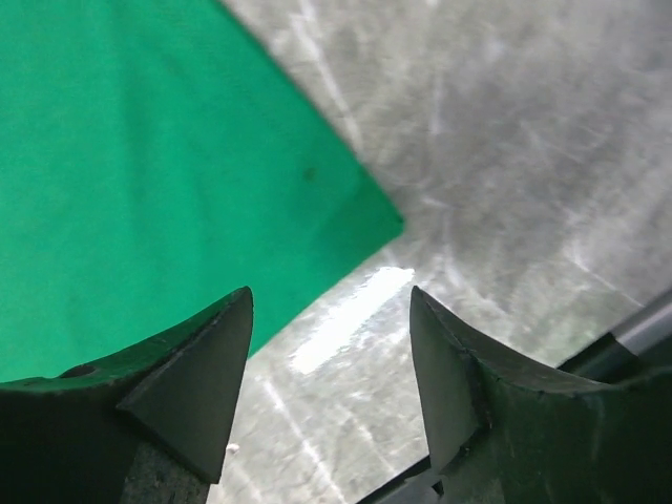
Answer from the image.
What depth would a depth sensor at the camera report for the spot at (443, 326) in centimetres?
Approximately 10.6 centimeters
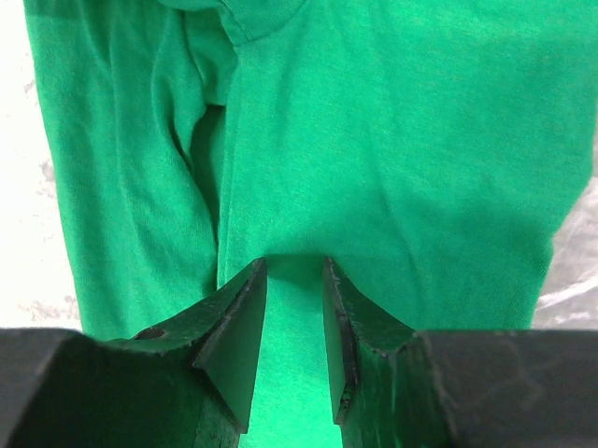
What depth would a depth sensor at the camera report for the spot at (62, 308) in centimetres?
Approximately 21.1 centimeters
